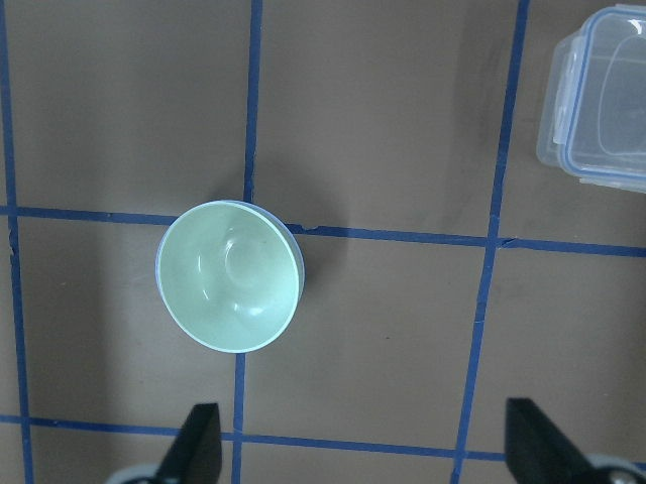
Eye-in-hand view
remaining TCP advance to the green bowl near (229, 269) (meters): 0.315
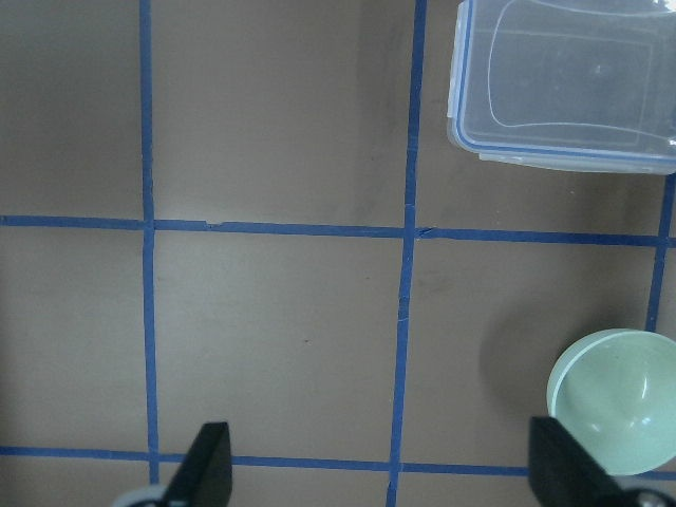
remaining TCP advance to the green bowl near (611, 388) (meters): 0.310
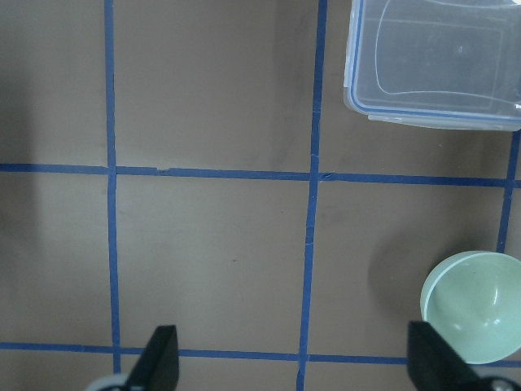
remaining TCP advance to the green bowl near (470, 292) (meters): 0.310
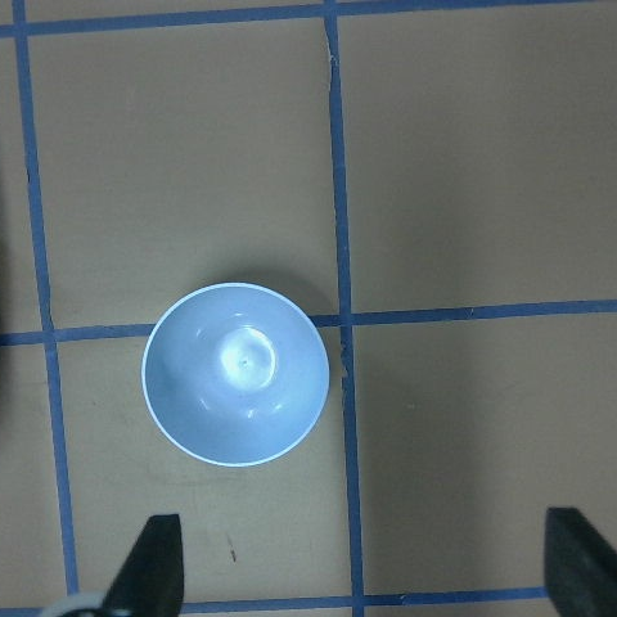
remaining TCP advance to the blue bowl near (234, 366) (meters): 0.321
